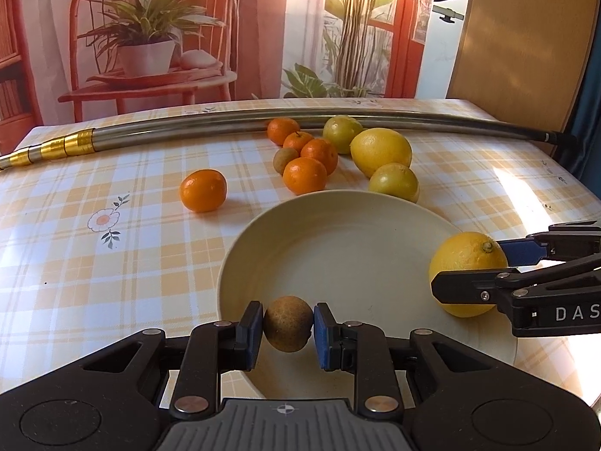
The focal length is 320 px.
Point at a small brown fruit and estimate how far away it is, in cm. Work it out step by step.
Position in the image: (287, 323)
Endpoints: (283, 351), (293, 295)
Apparent span = sqrt((293 - 283)^2 + (351 - 295)^2) = 57 px
Real span ≈ 2.5 cm
Depth = focal length * real span / apparent span = 320 * 2.5 / 57 = 14.0 cm
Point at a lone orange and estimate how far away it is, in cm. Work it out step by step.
Position in the image: (203, 190)
Endpoints: (179, 195), (227, 186)
Apparent span = sqrt((227 - 179)^2 + (195 - 186)^2) = 49 px
Real span ≈ 4.0 cm
Depth = focal length * real span / apparent span = 320 * 4.0 / 49 = 26.1 cm
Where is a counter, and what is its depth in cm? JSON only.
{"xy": [55, 252], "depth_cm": 22.0}
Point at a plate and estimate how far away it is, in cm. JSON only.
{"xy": [335, 238], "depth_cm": 24.3}
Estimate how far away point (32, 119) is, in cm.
63.2
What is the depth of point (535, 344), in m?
0.18
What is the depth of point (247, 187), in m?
0.30
